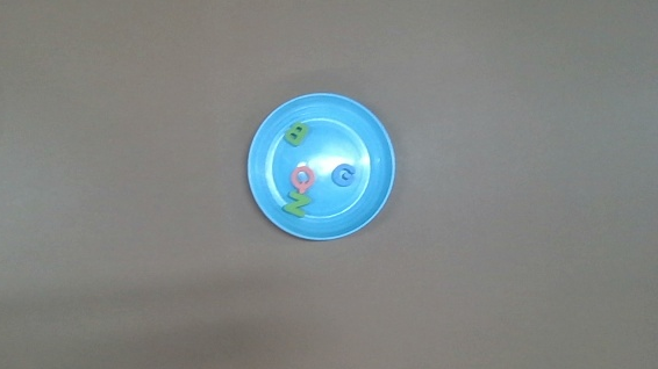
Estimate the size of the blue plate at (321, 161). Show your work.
Physical size ≈ 20.0 cm
Opposite edges: (321, 93), (321, 239)
Size in pixels = 239 - 93 = 146 px
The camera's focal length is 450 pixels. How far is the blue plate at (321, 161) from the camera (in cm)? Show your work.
Depth = focal length · physical size / size in pixels = 450 · 20.0 / 146 = 61.6 cm
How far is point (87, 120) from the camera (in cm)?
63.4
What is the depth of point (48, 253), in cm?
64.3
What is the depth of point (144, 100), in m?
0.632
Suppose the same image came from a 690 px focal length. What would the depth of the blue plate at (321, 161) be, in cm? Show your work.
Depth = focal length · physical size / size in pixels = 690 · 20.0 / 146 = 94.5 cm
